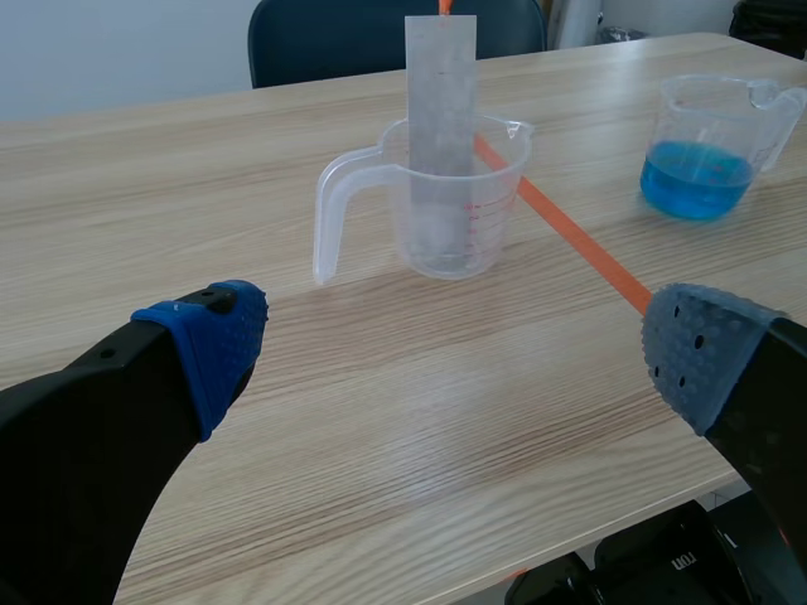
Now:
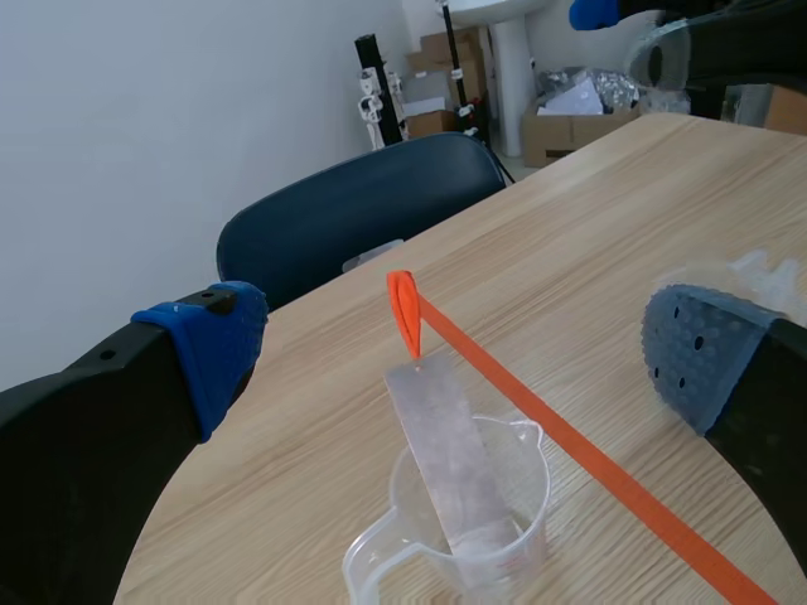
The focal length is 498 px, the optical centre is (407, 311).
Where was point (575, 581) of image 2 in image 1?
[517, 287]
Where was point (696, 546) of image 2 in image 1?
[632, 287]
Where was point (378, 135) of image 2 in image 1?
hidden
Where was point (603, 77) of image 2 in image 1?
hidden
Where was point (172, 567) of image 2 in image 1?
[146, 216]
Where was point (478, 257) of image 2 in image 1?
[503, 88]
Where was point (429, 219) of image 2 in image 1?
hidden
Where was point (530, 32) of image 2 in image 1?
out of view
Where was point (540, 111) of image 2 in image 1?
hidden
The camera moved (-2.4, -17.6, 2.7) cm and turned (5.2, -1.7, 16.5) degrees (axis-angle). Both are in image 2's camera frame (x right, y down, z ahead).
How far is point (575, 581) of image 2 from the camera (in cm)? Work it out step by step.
Match in image 1: (517, 287)
Lens distortion: small
Without the rotation = (517, 287) rotated by (-5.2, 1.7, -16.5) degrees = (527, 299)
Shift in y = 299 - 581 = -282 px
Pixels from centre = 299 - 311 = -12 px
Depth = (focal length * move down - pixels from centre * move ahead) / shift = (498 * (-17.6) - (-12) * 2.7) / (-282) = (-8764.8 - (-32.4)) / (-282) = -8732.4 / (-282) = 31.0 cm
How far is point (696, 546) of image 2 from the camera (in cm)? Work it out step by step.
Match in image 1: (632, 287)
Lens distortion: small
Without the rotation = (632, 287) rotated by (-5.2, 1.7, -16.5) degrees = (639, 266)
Shift in y = 266 - 546 = -280 px
Pixels from centre = 266 - 311 = -45 px
Depth = (focal length * move down - pixels from centre * move ahead) / shift = (498 * (-17.6) - (-45) * 2.7) / (-280) = (-8764.8 - (-121.5)) / (-280) = -8643.3 / (-280) = 30.9 cm
